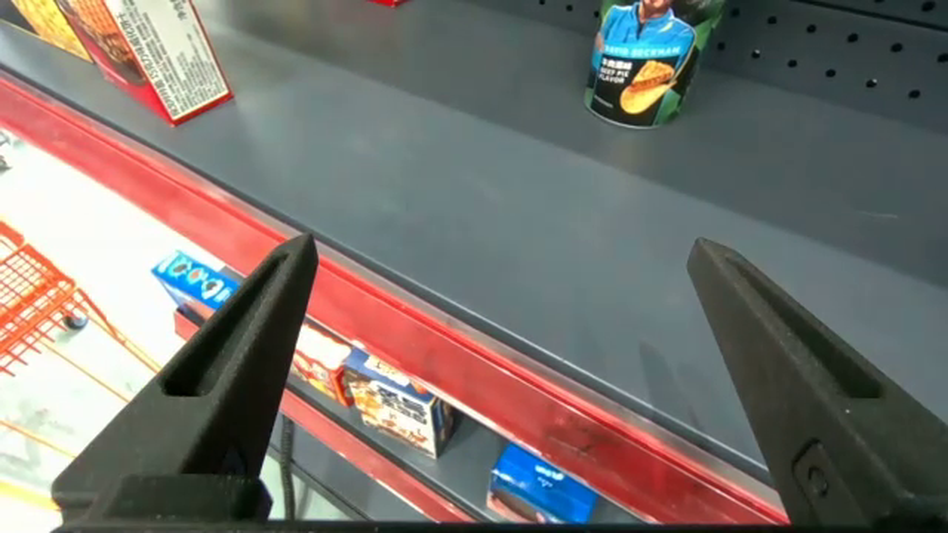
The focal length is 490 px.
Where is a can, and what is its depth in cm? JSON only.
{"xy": [653, 36], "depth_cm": 28.8}
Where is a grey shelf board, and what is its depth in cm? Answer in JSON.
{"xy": [406, 133], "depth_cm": 32.6}
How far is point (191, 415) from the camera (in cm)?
7.2
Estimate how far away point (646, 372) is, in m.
0.22
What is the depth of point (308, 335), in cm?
57.6
